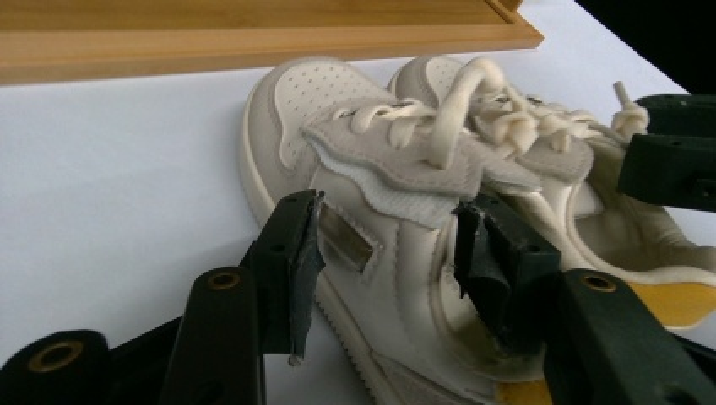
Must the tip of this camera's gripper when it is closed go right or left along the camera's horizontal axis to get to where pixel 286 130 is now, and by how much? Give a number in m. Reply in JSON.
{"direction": "left", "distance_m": 0.034}

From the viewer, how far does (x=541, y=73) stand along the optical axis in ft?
0.972

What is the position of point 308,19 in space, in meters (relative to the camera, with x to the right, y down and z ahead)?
(-0.031, -0.114, 0.226)

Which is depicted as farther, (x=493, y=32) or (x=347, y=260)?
(x=493, y=32)

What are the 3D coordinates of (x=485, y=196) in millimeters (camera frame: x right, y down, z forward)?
(32, -2, 91)

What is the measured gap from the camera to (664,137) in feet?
0.398

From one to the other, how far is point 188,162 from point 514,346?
5.34 inches

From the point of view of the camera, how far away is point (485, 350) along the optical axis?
0.260 ft

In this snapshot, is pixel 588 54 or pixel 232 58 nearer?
pixel 232 58

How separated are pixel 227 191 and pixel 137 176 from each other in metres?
0.033

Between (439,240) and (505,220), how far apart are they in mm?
15

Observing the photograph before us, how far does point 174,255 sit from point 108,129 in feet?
0.208

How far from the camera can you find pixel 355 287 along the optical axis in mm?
94

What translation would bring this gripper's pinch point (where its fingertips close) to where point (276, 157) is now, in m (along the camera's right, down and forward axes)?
(-0.037, -0.022, 0.007)

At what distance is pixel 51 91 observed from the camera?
149 mm

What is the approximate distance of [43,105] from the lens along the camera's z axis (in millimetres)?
144

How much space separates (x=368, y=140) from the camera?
9.3 cm

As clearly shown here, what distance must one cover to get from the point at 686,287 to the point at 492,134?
0.192ft

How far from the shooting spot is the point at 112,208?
0.131 meters

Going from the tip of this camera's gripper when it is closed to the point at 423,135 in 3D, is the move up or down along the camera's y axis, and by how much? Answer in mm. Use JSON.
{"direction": "up", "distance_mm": 25}

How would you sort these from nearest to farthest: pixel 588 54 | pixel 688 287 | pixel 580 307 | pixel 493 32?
pixel 580 307 < pixel 688 287 < pixel 493 32 < pixel 588 54

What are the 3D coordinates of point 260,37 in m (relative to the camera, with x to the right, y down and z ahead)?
(-0.052, -0.089, 0.197)

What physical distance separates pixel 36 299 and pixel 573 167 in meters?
0.163

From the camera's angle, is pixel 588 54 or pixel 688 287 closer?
pixel 688 287

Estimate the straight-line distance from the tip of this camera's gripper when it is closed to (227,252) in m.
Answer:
0.063

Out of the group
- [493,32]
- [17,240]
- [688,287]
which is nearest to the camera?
[688,287]

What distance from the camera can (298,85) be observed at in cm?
13.4
